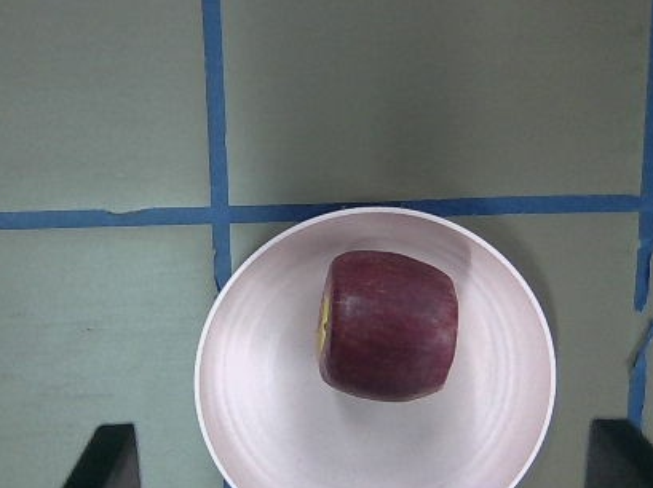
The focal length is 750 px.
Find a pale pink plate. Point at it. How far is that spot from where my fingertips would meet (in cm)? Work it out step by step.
Where the fingertips would meet: at (360, 443), depth ≈ 15.9 cm
Pale pink plate: at (348, 472), depth ≈ 43.9 cm
Forward = object depth − fingertip depth = 43.9 − 15.9 = 28.0 cm
Right of the fingertips ≈ 1.3 cm
Down from the fingertips ≈ 8.6 cm
Total distance = √(forward² + right² + down²) = √(28.0² + 1.3² + 8.6²) = 29.3 cm
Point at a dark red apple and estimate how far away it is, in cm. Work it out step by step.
Position in the image: (387, 316)
Edges: (381, 400), (395, 254)
Span in the image = √((395 − 381)² + (400 − 254)²) = 147 px
True span ≈ 7.2 cm
Distance = focal length × true span / span in the image = 750 × 7.2 / 147 = 36.7 cm
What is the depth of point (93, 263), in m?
0.42
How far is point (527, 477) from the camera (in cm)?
45.0
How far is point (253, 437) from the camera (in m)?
0.43
